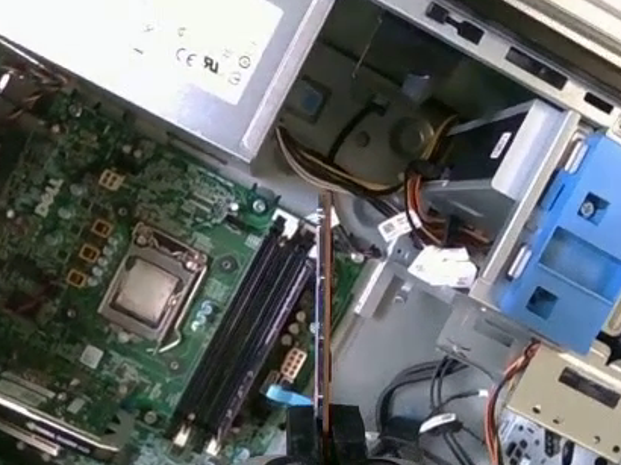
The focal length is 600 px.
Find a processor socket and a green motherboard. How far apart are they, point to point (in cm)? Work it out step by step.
Processor socket: at (158, 276), depth ≈ 38.5 cm
Green motherboard: at (108, 264), depth ≈ 38.7 cm
Difference in the image plane ≈ 3.4 cm
Depth difference = 38.7 - 38.5 = 0.2 cm
Straight-line distance = √(difference in the image plane² + depth difference²) = √(3.4² + 0.2²) = 3.4 cm
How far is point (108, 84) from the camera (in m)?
0.241
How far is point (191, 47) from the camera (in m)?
0.240
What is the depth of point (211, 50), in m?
0.241
